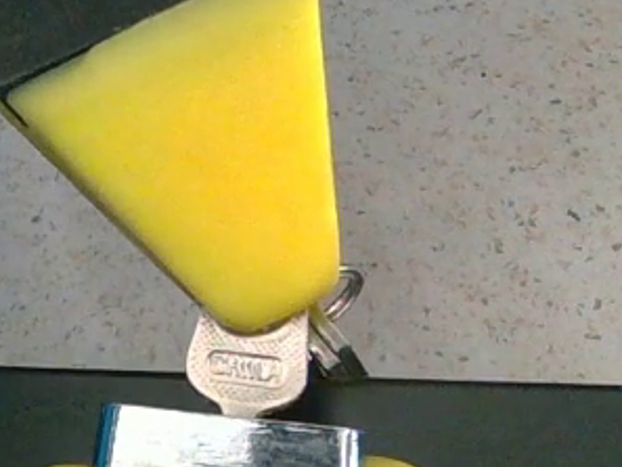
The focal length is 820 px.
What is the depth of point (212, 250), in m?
0.090
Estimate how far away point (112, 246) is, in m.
0.332
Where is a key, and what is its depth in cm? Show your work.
Position in the image: (254, 375)
Opposite edges: (187, 364), (306, 364)
Span in pixels = 306 - 187 = 119 px
True span ≈ 1.4 cm
Distance = focal length * true span / span in pixels = 820 * 1.4 / 119 = 9.6 cm
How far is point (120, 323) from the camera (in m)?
0.315
